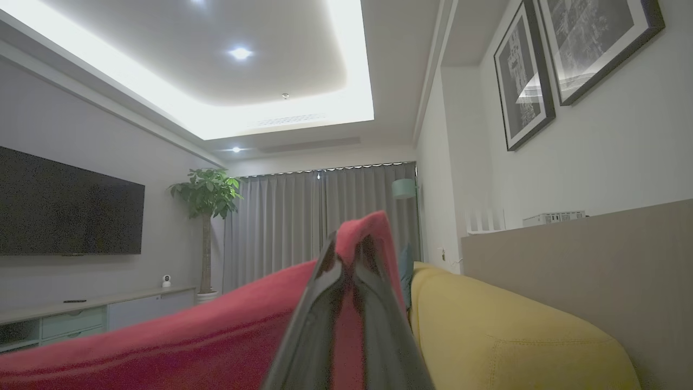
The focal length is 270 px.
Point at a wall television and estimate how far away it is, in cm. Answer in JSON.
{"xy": [64, 206], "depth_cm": 200.8}
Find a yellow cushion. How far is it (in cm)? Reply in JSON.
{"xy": [503, 331], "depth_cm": 53.8}
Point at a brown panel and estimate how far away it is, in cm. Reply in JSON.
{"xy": [595, 271], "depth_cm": 58.6}
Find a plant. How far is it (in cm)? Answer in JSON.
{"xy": [206, 195], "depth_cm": 325.7}
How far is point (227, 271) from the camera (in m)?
4.074
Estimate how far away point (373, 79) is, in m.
2.454
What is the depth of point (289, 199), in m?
4.067
